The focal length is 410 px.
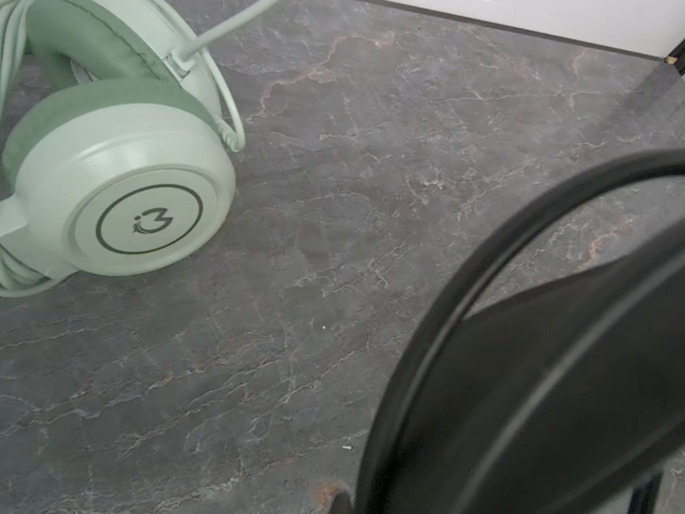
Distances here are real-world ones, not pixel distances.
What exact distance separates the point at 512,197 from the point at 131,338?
329mm

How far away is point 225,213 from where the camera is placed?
0.246m

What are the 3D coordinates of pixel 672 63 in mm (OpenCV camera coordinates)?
(539, -293, 637)

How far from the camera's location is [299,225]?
0.991ft

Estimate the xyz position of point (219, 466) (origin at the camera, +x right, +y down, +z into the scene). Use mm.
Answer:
(-66, 107, 220)

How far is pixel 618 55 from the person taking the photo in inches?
22.28

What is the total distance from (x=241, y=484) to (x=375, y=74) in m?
0.346

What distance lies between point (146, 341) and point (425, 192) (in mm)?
237

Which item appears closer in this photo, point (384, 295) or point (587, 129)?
point (384, 295)

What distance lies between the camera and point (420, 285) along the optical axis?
1.002ft

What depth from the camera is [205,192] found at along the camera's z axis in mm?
226

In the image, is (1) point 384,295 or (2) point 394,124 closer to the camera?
(1) point 384,295

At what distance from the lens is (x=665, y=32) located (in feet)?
1.975

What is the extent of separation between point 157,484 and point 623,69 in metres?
0.691

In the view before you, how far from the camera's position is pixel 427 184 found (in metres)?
0.355

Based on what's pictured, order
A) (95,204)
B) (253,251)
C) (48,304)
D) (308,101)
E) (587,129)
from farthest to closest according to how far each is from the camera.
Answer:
(587,129), (308,101), (253,251), (48,304), (95,204)

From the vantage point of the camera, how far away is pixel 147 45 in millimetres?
216
